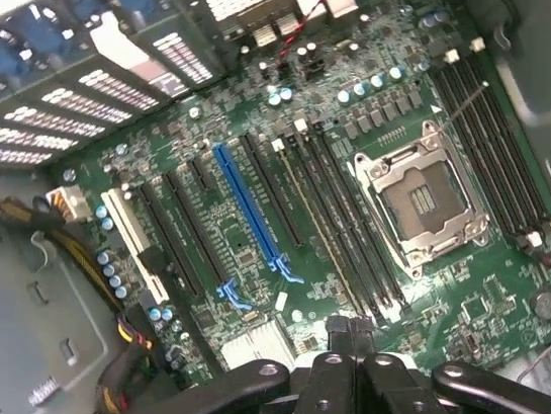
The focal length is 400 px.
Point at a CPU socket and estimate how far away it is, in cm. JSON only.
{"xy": [421, 194], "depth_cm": 29.5}
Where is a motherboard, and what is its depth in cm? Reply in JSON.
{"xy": [356, 176], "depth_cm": 29.2}
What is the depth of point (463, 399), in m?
0.093
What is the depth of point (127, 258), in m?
0.289
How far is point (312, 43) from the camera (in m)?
0.288
